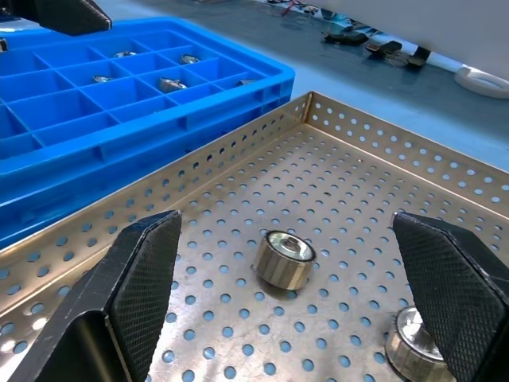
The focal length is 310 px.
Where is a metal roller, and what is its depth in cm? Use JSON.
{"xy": [285, 258], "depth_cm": 18.9}
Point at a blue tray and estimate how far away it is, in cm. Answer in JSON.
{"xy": [80, 138], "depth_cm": 20.1}
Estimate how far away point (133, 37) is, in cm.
39.8
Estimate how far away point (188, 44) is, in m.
0.418
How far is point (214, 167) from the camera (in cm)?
27.1
